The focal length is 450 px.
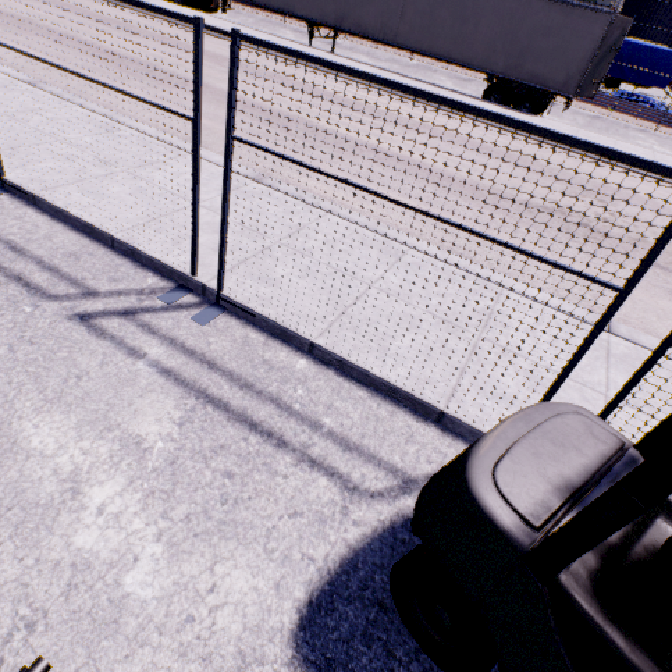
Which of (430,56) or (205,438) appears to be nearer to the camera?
(205,438)

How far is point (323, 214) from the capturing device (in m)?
6.05

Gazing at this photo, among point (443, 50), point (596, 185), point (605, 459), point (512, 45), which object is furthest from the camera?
point (443, 50)

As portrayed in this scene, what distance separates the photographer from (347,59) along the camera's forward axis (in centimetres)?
1827

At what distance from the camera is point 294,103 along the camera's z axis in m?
11.7

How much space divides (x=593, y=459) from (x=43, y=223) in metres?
5.43

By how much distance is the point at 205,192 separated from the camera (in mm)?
5825

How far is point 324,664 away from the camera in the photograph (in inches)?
89.9

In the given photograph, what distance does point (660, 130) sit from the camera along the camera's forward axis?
20983 mm

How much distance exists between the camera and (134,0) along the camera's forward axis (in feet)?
10.4

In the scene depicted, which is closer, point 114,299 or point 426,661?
point 426,661

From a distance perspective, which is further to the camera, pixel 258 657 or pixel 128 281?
pixel 128 281

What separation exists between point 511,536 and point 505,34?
790 inches

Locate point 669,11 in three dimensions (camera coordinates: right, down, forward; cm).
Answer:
(4921, -4793, 6616)

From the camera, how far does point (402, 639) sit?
2.45 metres

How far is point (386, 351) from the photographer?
160 inches

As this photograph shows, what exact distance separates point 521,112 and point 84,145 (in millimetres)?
15748

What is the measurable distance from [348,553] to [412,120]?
13.0 metres

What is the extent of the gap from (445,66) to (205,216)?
78.2 feet

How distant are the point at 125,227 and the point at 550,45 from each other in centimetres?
1794

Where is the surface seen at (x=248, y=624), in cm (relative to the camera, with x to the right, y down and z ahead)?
(-46, 150, 234)

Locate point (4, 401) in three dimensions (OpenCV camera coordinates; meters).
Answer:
(-2.28, 0.45, 3.01)

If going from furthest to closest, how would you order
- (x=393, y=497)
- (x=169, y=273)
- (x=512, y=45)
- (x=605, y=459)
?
(x=512, y=45) > (x=169, y=273) > (x=393, y=497) > (x=605, y=459)
